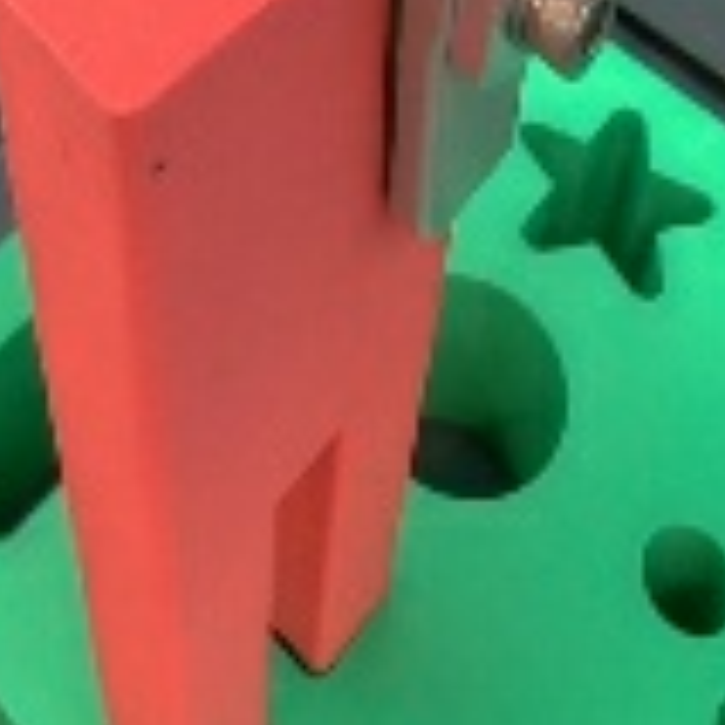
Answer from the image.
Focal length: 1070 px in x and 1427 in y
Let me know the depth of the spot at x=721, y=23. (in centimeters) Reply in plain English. The depth of the spot at x=721, y=23 is 39.0cm.
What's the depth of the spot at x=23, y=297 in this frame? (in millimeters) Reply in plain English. The depth of the spot at x=23, y=297 is 267mm.
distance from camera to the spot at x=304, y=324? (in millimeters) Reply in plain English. The camera is separated from the spot at x=304, y=324 by 143mm.
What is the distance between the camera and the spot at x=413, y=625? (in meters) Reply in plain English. The camera sees the spot at x=413, y=625 at a depth of 0.234m.
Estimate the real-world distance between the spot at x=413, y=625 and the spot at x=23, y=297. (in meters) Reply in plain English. The actual distance between the spot at x=413, y=625 and the spot at x=23, y=297 is close to 0.116m.
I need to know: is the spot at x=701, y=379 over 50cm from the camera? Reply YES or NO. NO
